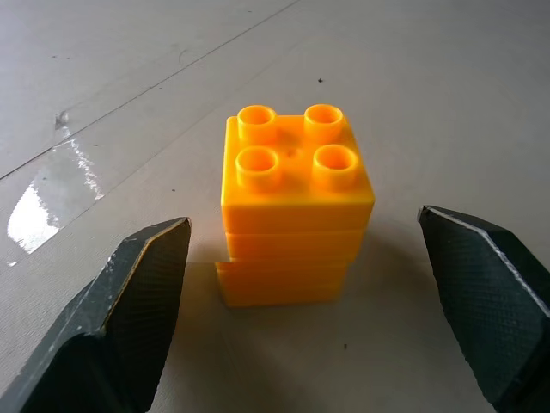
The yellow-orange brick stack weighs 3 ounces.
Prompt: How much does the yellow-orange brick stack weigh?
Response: It weighs 3 ounces.

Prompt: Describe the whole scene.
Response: A stack of yellow-orange toy bricks with round studs on top stands on a plain grey surface. A dark gripper finger reaches in from each side. On the left, a line runs across the surface near a shiny patch that reflects the light.

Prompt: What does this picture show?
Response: A stack of yellow-orange toy building bricks stands on a grey surface between two dark gripper fingers.

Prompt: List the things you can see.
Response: Yellow-orange toy bricks, two dark gripper fingers, grey surface

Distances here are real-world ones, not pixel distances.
Prompt: Length of the straight line joining pixel x=157, y=233 and pixel x=271, y=249? Round it.
Response: 3 centimeters.

